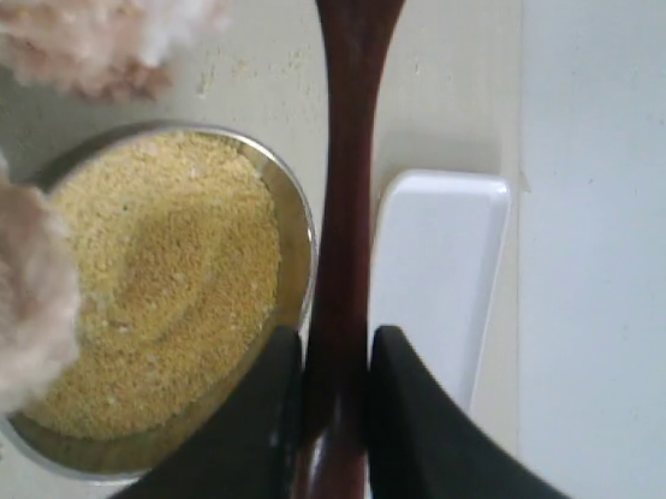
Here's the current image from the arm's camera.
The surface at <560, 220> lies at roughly 21.7 inches from the camera.
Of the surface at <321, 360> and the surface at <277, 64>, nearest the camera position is the surface at <321, 360>.
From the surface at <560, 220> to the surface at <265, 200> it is 15.1 inches.
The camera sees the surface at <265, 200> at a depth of 9.9 inches.
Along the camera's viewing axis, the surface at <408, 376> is 3.8 inches out.
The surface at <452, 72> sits 16.8 inches from the camera.
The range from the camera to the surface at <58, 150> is 9.1 inches.
